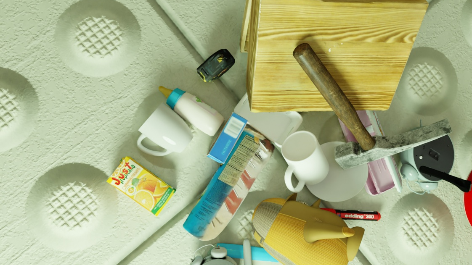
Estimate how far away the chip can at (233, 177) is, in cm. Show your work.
Edge pixels: (262, 135), (196, 237)
True size across the view ≈ 24.1 cm
Apparent size = √((262 - 196)² + (237 - 135)²) = 121 px
Focal length ≈ 390 px
Distance from the camera = focal length · true size / apparent size = 390 · 24.1 / 121 = 77.7 cm
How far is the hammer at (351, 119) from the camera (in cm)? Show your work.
Edge pixels: (295, 47), (450, 132)
True size across the view ≈ 30.9 cm
Apparent size = √((450 - 295)² + (132 - 47)²) = 177 px
Distance from the camera = focal length · true size / apparent size = 390 · 30.9 / 177 = 68.1 cm
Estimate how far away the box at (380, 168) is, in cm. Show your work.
Edge pixels: (357, 110), (389, 190)
True size across the view ≈ 18.1 cm
Apparent size = √((389 - 357)² + (190 - 110)²) = 86 px
Distance from the camera = focal length · true size / apparent size = 390 · 18.1 / 86 = 82.1 cm
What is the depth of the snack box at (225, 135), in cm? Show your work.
Edge pixels: (240, 116), (214, 161)
True size across the view ≈ 9.9 cm
Apparent size = √((240 - 214)² + (161 - 116)²) = 52 px
Distance from the camera = focal length · true size / apparent size = 390 · 9.9 / 52 = 74.2 cm
